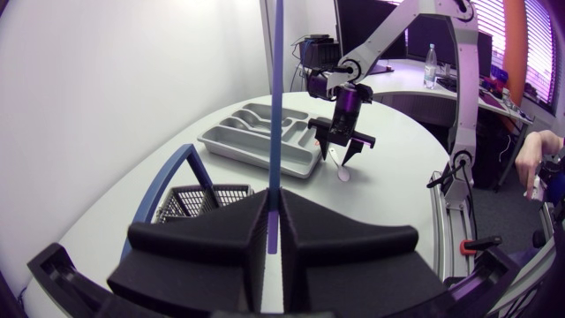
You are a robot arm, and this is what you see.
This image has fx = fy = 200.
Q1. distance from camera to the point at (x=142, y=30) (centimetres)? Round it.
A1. That's 51 cm.

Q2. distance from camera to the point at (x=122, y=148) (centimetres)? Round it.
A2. That's 55 cm.

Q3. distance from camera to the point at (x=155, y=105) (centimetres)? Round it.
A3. That's 66 cm.

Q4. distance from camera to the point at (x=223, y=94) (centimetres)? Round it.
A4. That's 99 cm.

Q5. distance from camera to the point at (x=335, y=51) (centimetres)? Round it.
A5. That's 126 cm.

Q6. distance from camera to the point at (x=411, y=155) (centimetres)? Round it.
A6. That's 48 cm.

